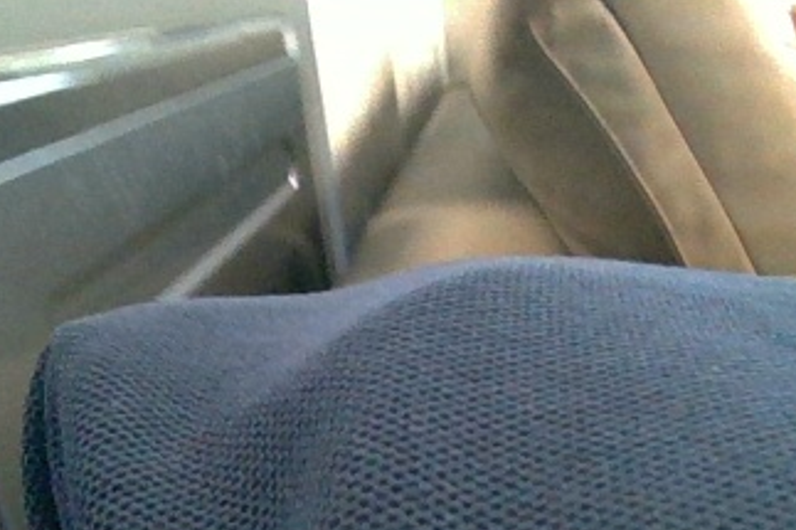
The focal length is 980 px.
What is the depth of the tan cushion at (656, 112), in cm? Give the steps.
True size ≈ 15.6 cm
Edges: (536, 197), (764, 38)
Size in the image = √((764 − 536)² + (197 − 38)²) = 278 px
Depth = focal length × true size / size in the image = 980 × 15.6 / 278 = 55.0 cm
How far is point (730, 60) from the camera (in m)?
0.53
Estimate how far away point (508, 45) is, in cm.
54.5
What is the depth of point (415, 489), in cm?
6.8
